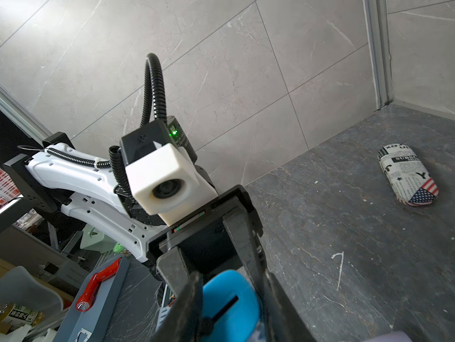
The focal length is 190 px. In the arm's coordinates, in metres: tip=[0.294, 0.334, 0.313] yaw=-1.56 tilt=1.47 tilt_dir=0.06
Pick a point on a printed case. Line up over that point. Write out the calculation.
Printed case: at (406, 175)
Spot straight below the gripper: (236, 280)
Offset right in the picture ~ 0.242 m
Offset up in the picture ~ 0.258 m
Picture right, in the arm's axes = (cos(yaw), sin(yaw)) = (cos(-1.56), sin(-1.56)) = (0.011, -1.000)
Picture up, in the arm's axes = (-sin(yaw), cos(yaw)) = (1.000, 0.011)
Move = offset right * picture right + offset up * picture up = 0.242 * (0.011, -1.000) + 0.258 * (1.000, 0.011) = (0.261, -0.239) m
Target = tip + move = (0.294, 0.334) + (0.261, -0.239) = (0.555, 0.095) m
Length of the move = sqrt(0.261**2 + (-0.239)**2) = 0.354 m
Lined up before the move (within 0.02 m)? 0.354 >= 0.02, so no
